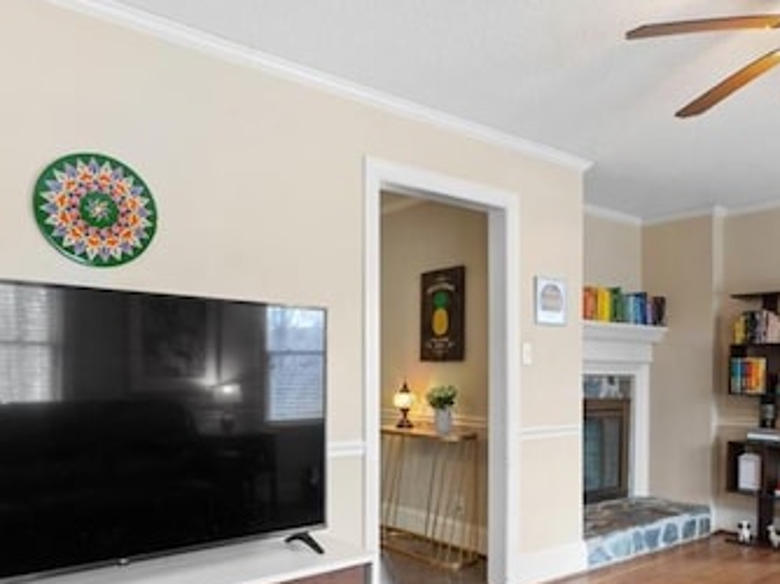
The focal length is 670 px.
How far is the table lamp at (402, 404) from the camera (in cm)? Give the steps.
Edge pixels: (404, 379), (404, 428)
True size ≈ 34.3 cm
Apparent size = 428 − 379 = 49 px
Distance = focal length × true size / apparent size = 670 × 34.3 / 49 = 469.0 cm
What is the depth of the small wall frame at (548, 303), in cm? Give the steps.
Edge pixels: (550, 277), (550, 326)
True size ≈ 27.8 cm
Apparent size = 326 − 277 = 49 px
Distance = focal length × true size / apparent size = 670 × 27.8 / 49 = 380.1 cm
